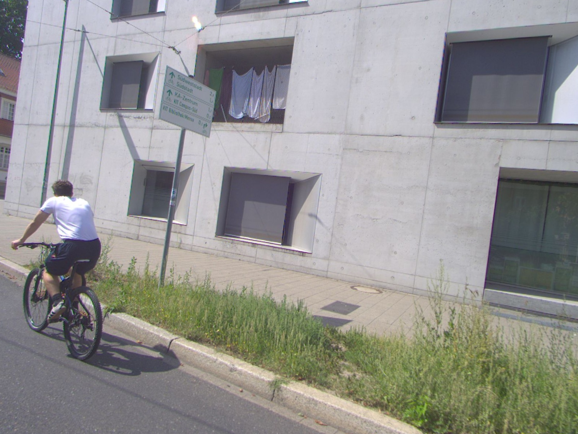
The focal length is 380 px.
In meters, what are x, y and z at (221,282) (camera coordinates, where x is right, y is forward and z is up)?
(-1.40, 7.97, -1.31)

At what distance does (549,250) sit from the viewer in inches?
363

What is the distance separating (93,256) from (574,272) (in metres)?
10.2

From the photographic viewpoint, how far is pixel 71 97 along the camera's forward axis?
15474 millimetres

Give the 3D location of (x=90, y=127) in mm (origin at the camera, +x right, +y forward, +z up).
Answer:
(-7543, 14850, 3284)

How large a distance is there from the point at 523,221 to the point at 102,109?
1453cm

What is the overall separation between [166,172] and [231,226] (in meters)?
3.50

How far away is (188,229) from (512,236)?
30.8 feet

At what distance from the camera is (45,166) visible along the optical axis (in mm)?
15306

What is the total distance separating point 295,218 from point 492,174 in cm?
523

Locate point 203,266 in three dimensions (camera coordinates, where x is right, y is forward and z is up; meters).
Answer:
(-2.14, 9.69, -1.20)

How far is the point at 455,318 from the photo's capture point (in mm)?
7073

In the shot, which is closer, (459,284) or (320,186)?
(459,284)

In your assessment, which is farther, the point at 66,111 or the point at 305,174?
the point at 66,111

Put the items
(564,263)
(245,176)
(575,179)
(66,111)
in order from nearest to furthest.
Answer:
1. (575,179)
2. (564,263)
3. (245,176)
4. (66,111)

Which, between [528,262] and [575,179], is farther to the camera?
[528,262]

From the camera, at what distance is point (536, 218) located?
943 cm

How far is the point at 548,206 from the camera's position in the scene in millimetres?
9334

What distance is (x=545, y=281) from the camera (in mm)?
9209

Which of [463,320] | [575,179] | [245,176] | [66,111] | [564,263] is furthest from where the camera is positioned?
[66,111]

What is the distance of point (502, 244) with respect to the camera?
9.69 m

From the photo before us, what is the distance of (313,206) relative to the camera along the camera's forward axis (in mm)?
10557

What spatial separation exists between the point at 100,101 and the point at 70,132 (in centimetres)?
185
